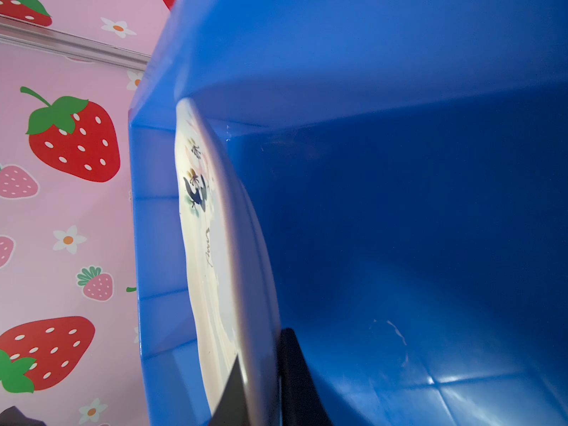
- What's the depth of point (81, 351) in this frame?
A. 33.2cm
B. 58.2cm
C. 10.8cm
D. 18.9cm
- B
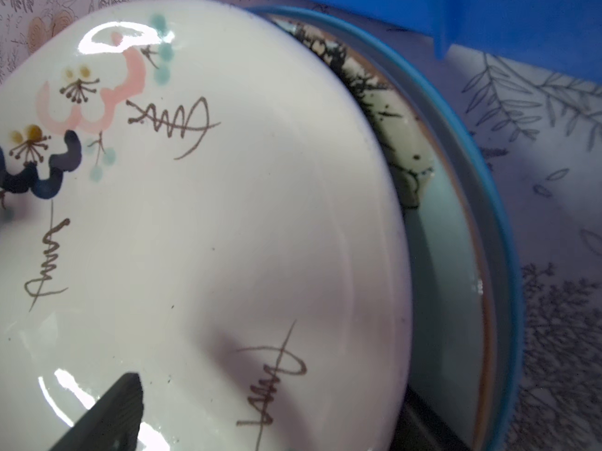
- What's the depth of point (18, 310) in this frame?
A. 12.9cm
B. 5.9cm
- A
